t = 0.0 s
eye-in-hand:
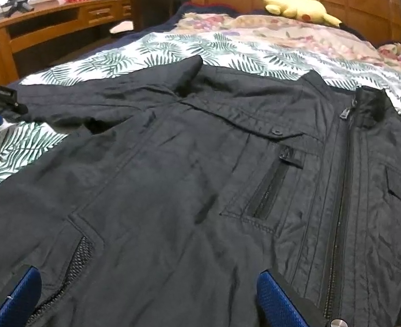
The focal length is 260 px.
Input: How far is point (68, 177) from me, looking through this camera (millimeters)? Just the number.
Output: 196
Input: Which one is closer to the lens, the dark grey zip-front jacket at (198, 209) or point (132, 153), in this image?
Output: dark grey zip-front jacket at (198, 209)
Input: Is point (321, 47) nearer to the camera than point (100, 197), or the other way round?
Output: point (100, 197)
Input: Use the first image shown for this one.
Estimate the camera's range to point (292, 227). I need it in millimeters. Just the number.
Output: 165
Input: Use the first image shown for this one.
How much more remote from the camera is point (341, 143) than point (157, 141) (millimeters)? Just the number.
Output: 40
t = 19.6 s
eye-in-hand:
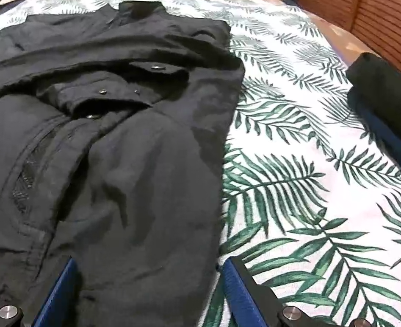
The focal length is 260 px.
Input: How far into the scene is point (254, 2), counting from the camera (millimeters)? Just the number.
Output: 861
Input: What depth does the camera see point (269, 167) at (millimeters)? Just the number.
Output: 191
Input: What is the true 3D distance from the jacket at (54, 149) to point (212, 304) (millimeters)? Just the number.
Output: 126
